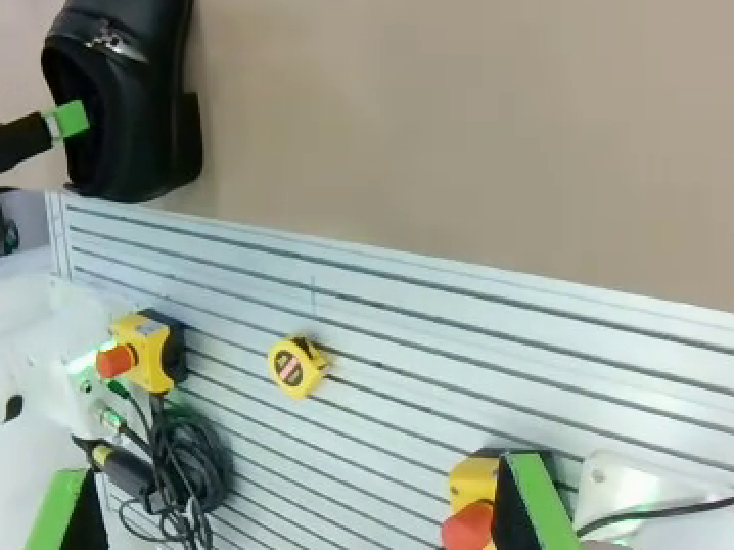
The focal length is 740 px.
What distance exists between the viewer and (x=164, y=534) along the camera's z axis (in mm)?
1036

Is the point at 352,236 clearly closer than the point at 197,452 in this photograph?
Yes

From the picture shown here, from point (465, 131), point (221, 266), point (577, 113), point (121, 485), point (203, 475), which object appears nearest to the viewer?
point (577, 113)

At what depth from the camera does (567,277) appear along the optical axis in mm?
401

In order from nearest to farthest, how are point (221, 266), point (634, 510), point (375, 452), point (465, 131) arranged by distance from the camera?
point (465, 131), point (634, 510), point (375, 452), point (221, 266)

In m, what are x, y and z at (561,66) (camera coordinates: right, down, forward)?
(0.102, -0.107, 0.367)

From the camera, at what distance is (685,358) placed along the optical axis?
0.504 meters

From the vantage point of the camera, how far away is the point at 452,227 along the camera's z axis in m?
0.439

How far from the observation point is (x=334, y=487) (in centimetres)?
78.6

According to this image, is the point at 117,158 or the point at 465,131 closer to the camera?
the point at 465,131

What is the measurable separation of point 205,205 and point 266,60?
0.137 m

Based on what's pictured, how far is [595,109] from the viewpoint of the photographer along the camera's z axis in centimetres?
36.3

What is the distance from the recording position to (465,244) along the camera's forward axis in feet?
1.432

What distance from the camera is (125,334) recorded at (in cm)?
86.1

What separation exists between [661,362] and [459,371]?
0.605ft

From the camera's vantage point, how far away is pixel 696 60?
1.058 feet

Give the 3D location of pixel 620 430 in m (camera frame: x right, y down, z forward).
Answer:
(0.200, 0.121, 0.552)

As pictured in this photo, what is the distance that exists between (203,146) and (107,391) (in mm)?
505

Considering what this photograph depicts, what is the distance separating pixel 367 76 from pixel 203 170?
7.00 inches

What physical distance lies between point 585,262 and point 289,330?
1.393 feet

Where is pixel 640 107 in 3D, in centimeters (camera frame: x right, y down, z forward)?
(13.8, -8.2, 34.8)

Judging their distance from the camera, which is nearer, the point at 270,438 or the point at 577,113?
the point at 577,113

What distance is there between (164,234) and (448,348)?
1.291ft
